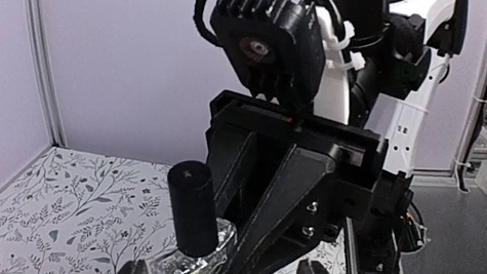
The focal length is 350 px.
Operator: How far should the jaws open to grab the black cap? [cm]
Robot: 1.4
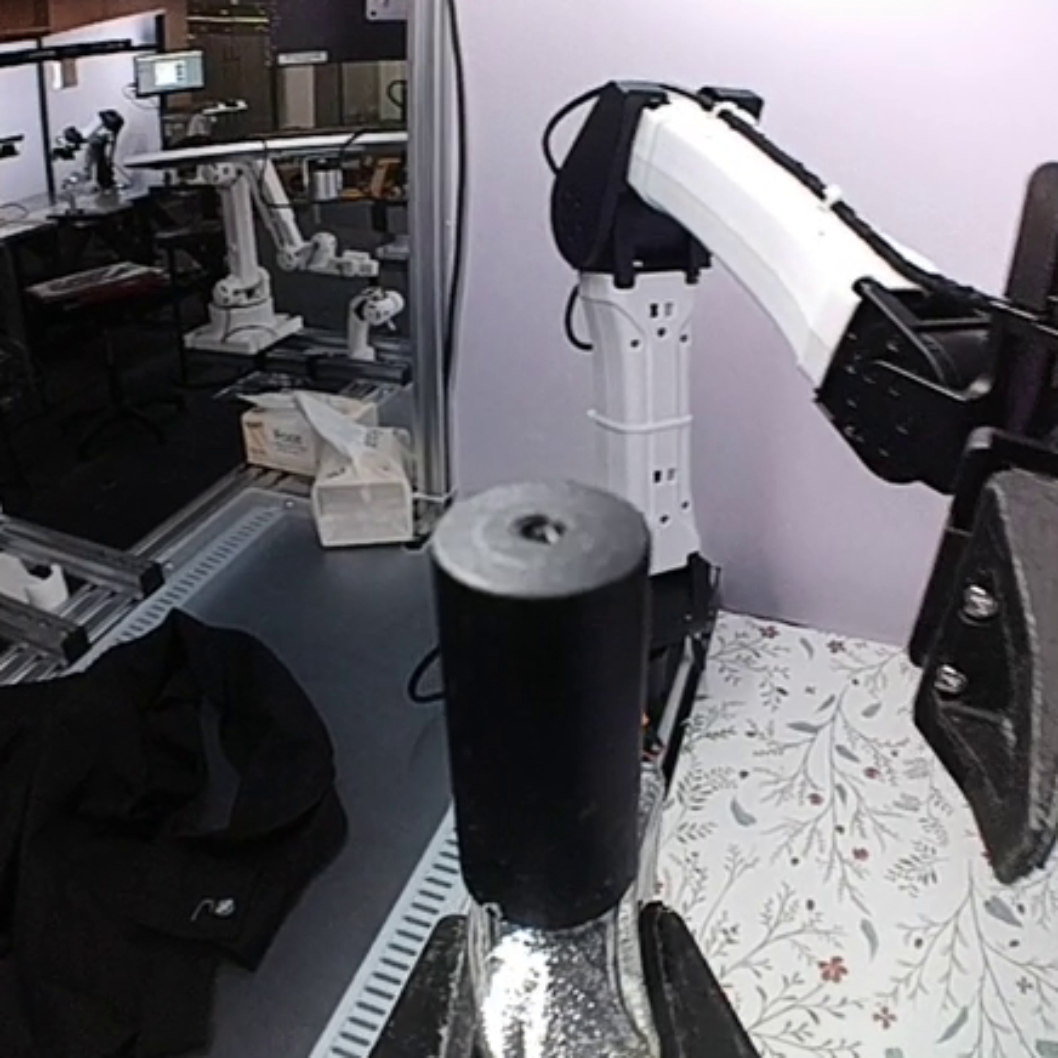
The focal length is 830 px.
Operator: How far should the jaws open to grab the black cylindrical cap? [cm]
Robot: 1.3
